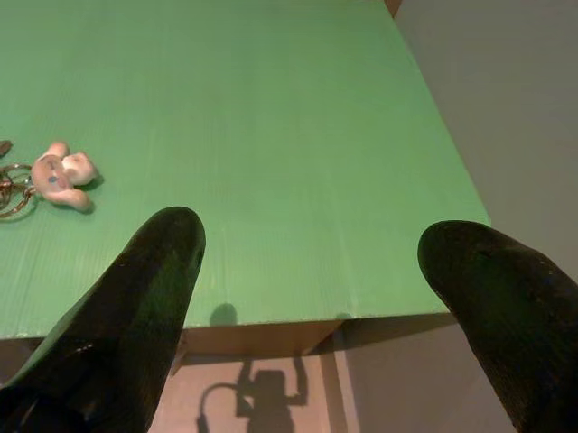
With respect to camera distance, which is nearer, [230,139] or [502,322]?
[502,322]

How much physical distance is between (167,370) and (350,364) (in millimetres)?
668

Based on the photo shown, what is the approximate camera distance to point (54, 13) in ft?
1.202

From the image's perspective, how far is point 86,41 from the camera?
0.350 meters

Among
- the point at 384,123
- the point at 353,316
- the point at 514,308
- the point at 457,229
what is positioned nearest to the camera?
the point at 514,308

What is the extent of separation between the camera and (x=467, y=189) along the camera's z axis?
0.334 metres

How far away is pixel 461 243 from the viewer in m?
0.086

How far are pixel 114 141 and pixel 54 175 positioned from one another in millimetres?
64

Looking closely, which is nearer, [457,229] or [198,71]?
[457,229]

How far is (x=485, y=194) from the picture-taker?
328 mm

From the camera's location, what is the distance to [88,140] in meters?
0.281

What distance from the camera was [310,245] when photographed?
267mm

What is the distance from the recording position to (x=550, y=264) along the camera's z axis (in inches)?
2.82

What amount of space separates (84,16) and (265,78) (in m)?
0.196

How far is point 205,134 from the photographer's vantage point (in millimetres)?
307

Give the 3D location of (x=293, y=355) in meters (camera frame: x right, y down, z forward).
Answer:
(0.008, 0.289, 0.747)

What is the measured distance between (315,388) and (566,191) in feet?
1.990

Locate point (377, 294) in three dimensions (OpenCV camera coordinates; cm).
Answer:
(6.1, 5.6, 25.5)

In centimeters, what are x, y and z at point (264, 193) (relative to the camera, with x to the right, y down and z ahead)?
(-1.9, -1.6, 28.5)

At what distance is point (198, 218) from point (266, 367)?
27.48 inches

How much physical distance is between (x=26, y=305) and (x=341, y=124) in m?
0.280

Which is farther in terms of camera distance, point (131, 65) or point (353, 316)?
point (131, 65)

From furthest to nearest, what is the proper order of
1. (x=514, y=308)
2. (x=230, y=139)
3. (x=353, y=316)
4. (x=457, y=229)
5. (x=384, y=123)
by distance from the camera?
(x=384, y=123) > (x=230, y=139) > (x=353, y=316) > (x=457, y=229) > (x=514, y=308)
